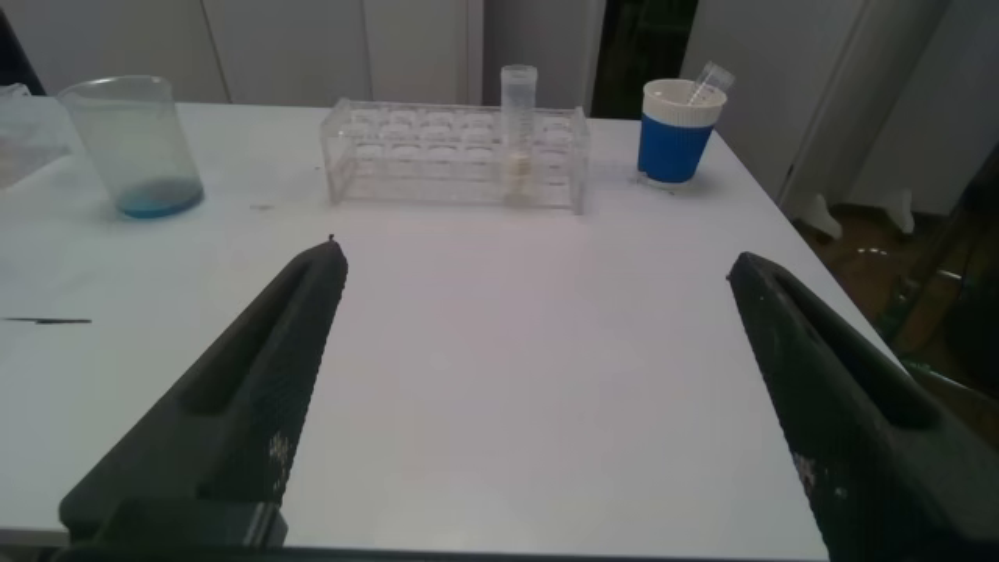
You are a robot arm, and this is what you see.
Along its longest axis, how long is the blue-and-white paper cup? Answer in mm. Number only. 103
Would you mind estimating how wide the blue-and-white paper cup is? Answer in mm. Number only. 63
